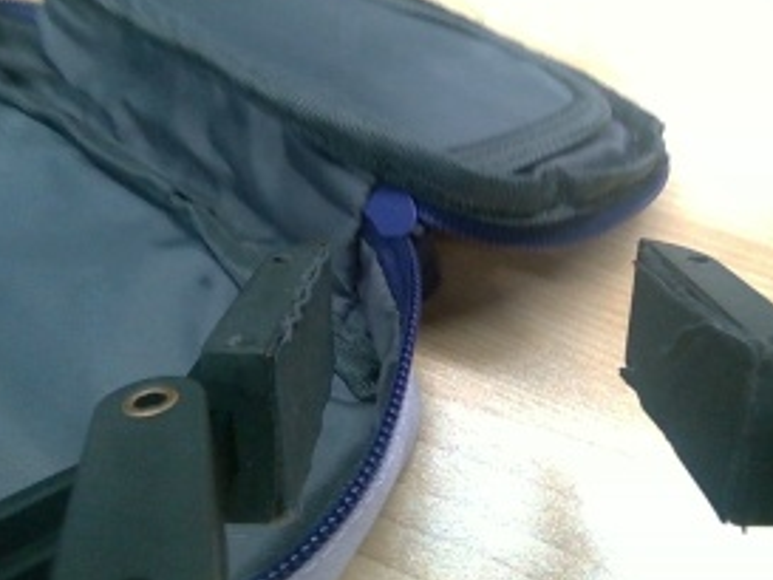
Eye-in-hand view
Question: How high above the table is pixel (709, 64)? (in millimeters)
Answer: 0

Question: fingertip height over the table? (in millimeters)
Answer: 47

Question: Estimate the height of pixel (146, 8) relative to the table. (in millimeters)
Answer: 42

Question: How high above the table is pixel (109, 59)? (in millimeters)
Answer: 25

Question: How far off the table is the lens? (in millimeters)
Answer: 142

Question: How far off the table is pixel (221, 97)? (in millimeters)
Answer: 35

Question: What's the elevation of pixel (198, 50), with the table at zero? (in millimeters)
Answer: 43

